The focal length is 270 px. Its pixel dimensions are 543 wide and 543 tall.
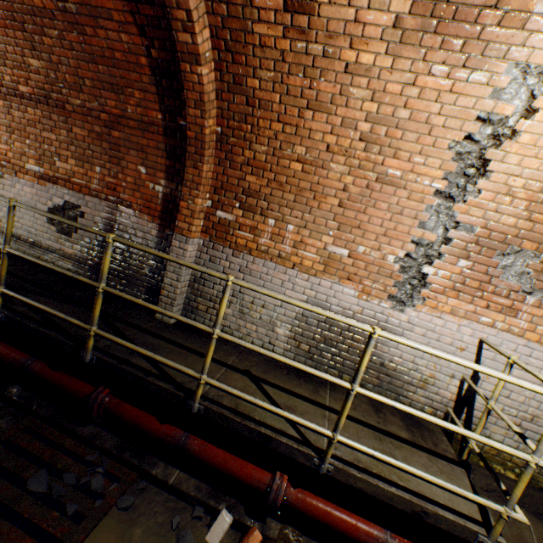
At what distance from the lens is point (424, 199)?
300cm

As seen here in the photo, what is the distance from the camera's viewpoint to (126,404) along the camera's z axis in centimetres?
286

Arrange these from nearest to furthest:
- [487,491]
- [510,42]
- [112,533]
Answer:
1. [510,42]
2. [112,533]
3. [487,491]

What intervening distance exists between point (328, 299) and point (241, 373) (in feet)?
4.69

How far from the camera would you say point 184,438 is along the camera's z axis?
268cm

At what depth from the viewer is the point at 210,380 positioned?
248cm

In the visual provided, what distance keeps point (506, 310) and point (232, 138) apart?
3.78 m

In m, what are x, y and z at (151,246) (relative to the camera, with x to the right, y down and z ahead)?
(-1.81, -0.38, 4.08)

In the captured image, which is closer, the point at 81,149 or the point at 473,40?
the point at 473,40

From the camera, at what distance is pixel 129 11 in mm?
2828

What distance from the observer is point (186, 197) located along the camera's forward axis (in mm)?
3590

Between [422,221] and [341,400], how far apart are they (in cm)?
231

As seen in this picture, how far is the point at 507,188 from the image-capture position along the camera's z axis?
270 centimetres

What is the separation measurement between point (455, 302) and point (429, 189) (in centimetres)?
135

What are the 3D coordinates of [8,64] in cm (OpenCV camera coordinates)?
(-378, -297, 389)

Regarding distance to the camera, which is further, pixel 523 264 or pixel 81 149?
pixel 81 149

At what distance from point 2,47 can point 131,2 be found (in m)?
2.55

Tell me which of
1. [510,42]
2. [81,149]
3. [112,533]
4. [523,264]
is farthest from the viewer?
[81,149]

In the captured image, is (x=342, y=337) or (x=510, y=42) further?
(x=342, y=337)

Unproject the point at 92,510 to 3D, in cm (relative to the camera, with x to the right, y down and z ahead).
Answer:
(-153, 203, 231)

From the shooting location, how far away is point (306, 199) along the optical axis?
11.1 feet

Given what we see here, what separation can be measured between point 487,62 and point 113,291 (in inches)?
147

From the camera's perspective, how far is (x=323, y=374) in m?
2.23
